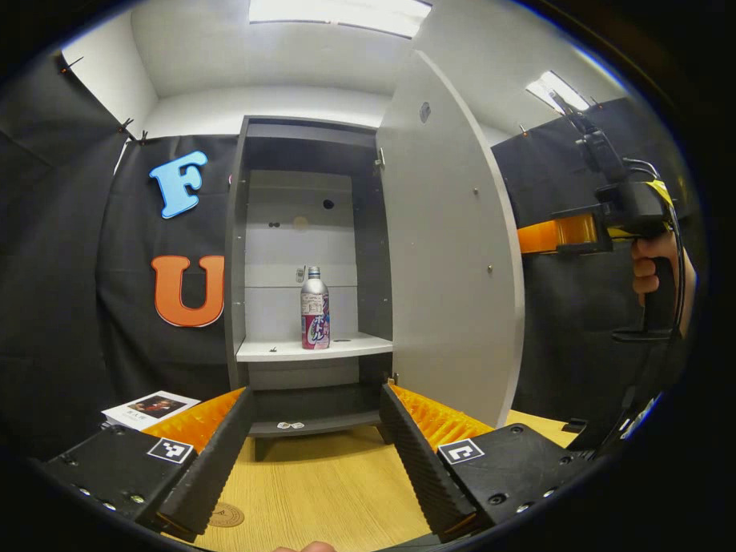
The spot at pixel 180,382: more than 270 mm from the lens or not?
(A) Yes
(B) No
-> (A) Yes
The spot at pixel 484,245 is how far from the cabinet door at 452,259?
(A) 68 mm
(B) 115 mm
-> (A) 68 mm
For this image, is the cabinet door at 452,259 less than 300 mm away from the camera?
(A) No
(B) Yes
-> (A) No
Is the distance from the camera to the spot at pixel 455,450 smaller than the distance from the camera to the spot at pixel 321,351?
(A) No
(B) Yes
-> (B) Yes
How far from the camera would you say the spot at pixel 309,416 is?
(A) 499 mm
(B) 231 mm
-> (A) 499 mm
camera to the spot at pixel 484,245 distance pls
(A) 295 mm
(B) 144 mm
(C) 70 mm
-> (A) 295 mm
